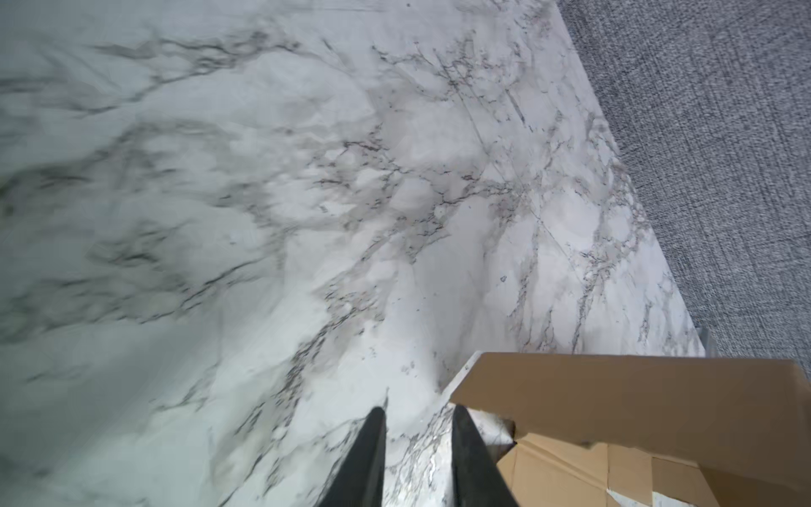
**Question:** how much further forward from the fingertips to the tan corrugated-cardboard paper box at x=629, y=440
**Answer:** 0.007 meters

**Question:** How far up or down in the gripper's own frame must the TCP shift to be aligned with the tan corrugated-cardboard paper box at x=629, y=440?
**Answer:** 0.022 meters down

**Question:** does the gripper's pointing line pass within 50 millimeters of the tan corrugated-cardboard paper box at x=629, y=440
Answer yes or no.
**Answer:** no

